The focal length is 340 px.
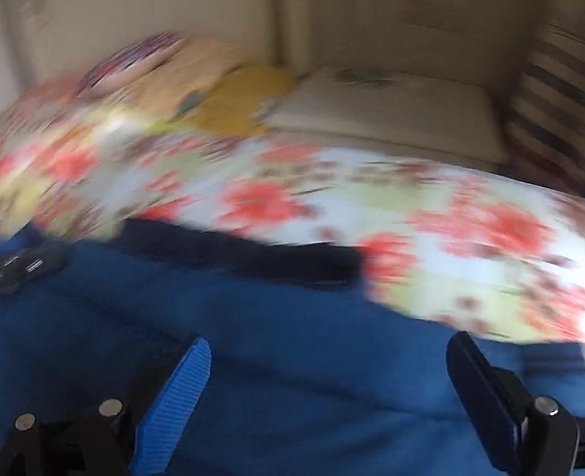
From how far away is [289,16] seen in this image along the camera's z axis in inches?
32.78

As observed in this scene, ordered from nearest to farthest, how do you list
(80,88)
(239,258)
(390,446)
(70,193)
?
(390,446), (239,258), (70,193), (80,88)

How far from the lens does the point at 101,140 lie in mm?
413

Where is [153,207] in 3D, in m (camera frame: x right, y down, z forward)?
(-0.133, -0.030, 0.304)

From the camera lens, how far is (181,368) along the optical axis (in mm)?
89

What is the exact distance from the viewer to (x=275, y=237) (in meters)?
0.263

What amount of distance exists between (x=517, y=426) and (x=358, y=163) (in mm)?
289

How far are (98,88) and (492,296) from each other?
3.235 ft

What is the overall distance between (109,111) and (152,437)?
1.662 feet

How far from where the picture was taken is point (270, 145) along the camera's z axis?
0.358m

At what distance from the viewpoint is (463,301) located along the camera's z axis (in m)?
0.205

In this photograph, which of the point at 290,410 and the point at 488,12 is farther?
the point at 488,12

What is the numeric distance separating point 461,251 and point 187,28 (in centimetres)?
114.2

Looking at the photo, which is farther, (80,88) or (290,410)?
(80,88)

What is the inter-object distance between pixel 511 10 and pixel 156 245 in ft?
3.230

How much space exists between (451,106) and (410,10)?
312 mm

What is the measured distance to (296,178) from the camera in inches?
12.34

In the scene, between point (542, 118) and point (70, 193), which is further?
point (542, 118)

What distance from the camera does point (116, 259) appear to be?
20.8 cm

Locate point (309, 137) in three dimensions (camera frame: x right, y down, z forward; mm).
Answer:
(33, -211, 694)

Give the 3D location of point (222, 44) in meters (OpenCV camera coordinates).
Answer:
(-0.237, -0.616, 0.942)

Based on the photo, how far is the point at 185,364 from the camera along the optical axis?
3.64 inches

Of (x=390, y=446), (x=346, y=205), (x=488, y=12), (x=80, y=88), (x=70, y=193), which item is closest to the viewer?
(x=390, y=446)
